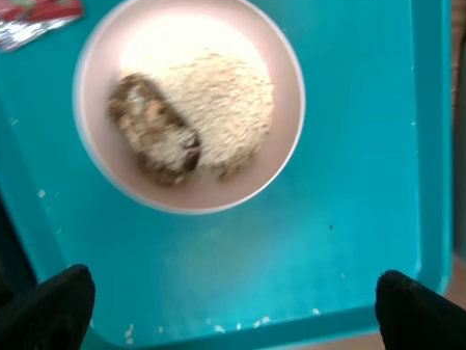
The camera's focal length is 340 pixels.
For a straight-on approach to the bowl seen at (179,1), what lateral and vertical repositioning does the gripper need first?
[A] 3 cm right, 7 cm up
[B] 3 cm left, 7 cm down
[C] 3 cm left, 7 cm up
[D] 3 cm right, 7 cm down
=> [C] 3 cm left, 7 cm up
Would the gripper still be short of the bowl seen at (179,1) after advancing 8 cm in the direction it points?
[A] Yes
[B] No
=> [A] Yes
